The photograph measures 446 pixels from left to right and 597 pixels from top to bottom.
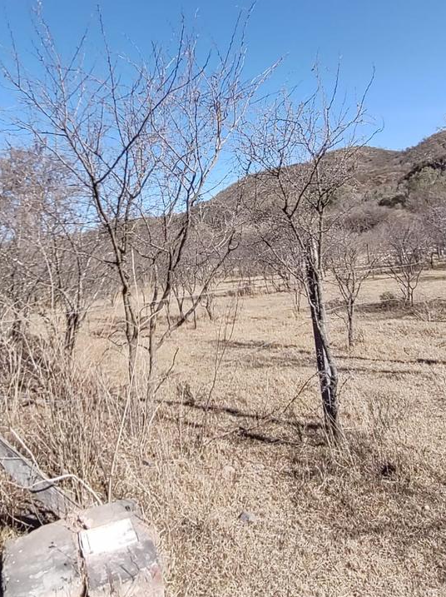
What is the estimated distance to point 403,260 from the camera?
15.7 m

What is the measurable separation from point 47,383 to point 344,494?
2284 millimetres

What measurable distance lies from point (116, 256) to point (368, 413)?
299cm

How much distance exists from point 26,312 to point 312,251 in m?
2.64

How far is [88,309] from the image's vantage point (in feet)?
15.6

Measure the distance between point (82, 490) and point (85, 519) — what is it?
0.35m

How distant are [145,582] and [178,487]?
1.11 metres

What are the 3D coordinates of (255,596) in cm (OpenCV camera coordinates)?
(14, 147, 259)

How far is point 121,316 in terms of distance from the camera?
18.1ft

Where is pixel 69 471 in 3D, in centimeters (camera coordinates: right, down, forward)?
(-105, 113, 311)

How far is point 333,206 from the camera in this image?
527 cm

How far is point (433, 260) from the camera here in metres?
22.3

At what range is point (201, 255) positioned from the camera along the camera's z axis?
153 inches

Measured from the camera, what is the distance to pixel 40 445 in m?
3.22

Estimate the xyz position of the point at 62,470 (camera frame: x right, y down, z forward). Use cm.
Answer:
(-108, 111, 306)

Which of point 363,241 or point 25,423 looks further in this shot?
point 363,241

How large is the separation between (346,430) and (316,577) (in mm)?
1943

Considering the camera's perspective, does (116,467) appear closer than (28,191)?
Yes

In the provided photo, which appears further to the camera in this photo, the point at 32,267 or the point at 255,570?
the point at 32,267

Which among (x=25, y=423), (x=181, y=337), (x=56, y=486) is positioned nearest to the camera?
(x=56, y=486)

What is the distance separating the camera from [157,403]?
446 cm

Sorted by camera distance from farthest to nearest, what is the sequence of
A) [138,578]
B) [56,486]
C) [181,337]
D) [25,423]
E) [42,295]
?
[181,337] > [42,295] > [25,423] > [56,486] > [138,578]

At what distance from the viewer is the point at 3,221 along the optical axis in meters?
4.90
